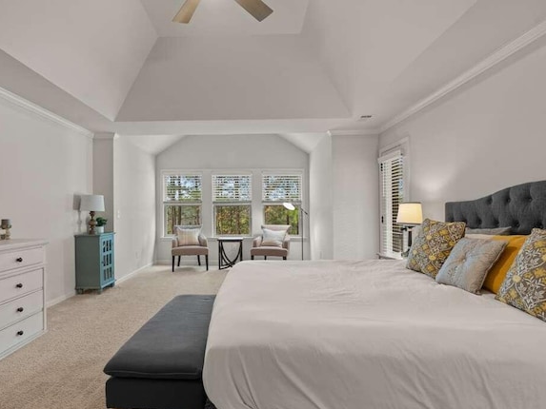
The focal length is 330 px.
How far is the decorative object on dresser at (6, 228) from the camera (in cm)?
325.2
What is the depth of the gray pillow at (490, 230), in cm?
240.2
